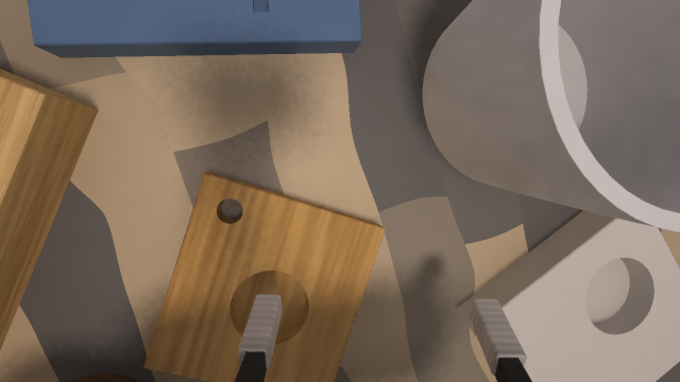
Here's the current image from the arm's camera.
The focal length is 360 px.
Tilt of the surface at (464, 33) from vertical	4°
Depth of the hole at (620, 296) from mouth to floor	1.2 cm
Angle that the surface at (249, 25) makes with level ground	0°
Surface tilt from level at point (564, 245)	90°
